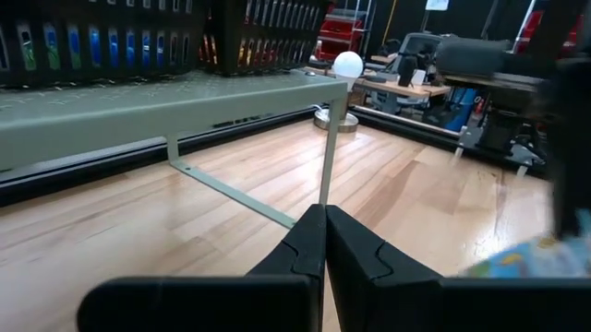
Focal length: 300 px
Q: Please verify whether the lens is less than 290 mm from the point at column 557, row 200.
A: yes
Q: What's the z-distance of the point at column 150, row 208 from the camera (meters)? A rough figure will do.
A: 0.30 m
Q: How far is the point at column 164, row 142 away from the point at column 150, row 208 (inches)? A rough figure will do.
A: 5 in
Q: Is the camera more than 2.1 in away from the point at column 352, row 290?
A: yes
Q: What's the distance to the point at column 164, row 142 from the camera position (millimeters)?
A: 403 mm
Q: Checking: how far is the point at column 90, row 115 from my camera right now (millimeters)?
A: 92 mm
